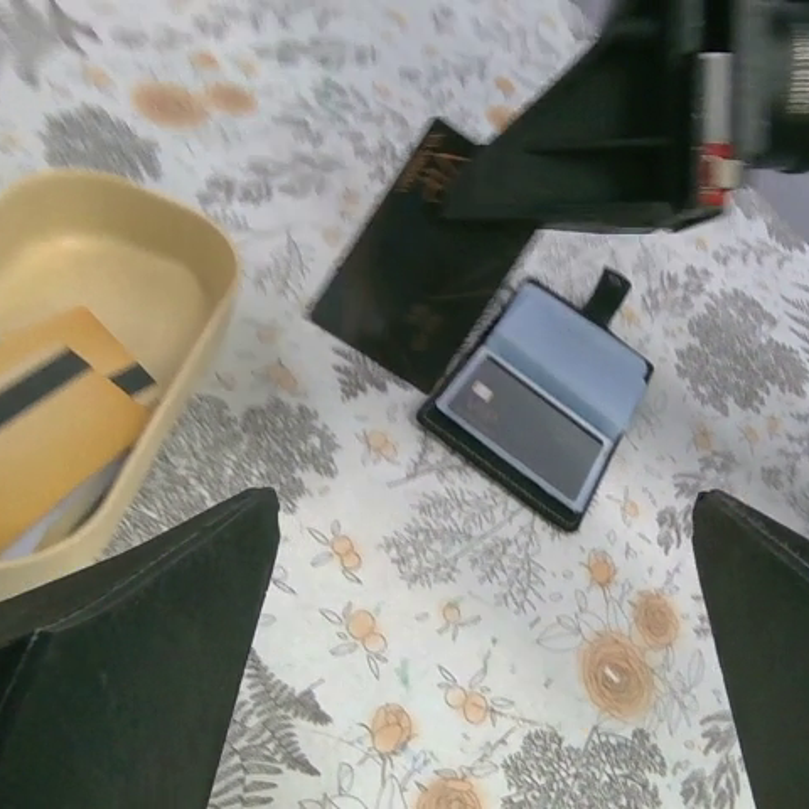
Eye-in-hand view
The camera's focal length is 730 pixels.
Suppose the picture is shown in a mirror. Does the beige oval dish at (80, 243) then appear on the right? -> yes
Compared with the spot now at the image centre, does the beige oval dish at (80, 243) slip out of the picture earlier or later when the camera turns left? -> later
